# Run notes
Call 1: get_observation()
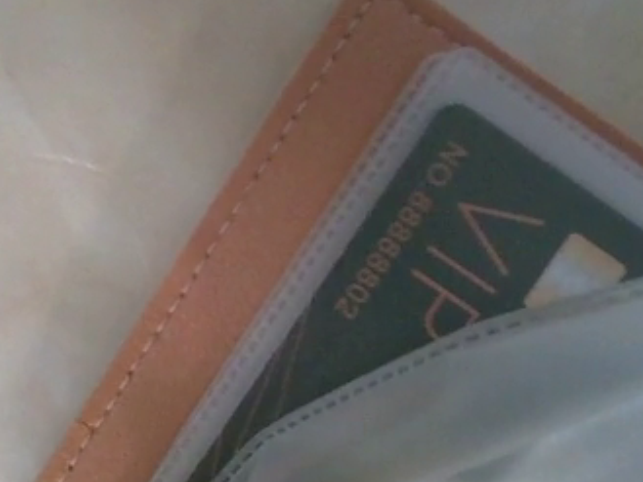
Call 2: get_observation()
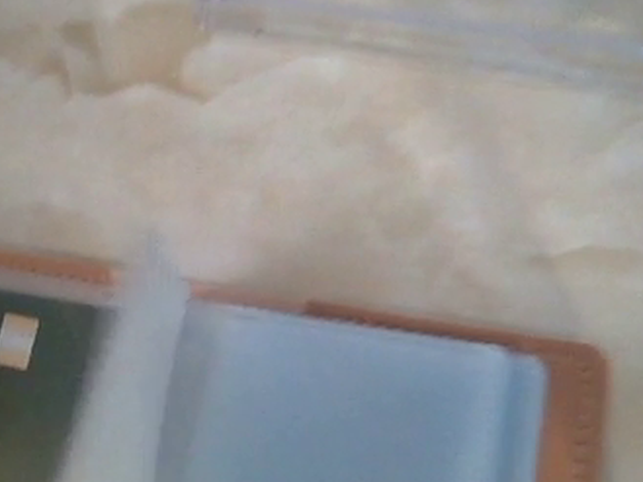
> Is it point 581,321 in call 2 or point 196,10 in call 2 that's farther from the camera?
point 196,10 in call 2
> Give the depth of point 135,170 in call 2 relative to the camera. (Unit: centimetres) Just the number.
17.6
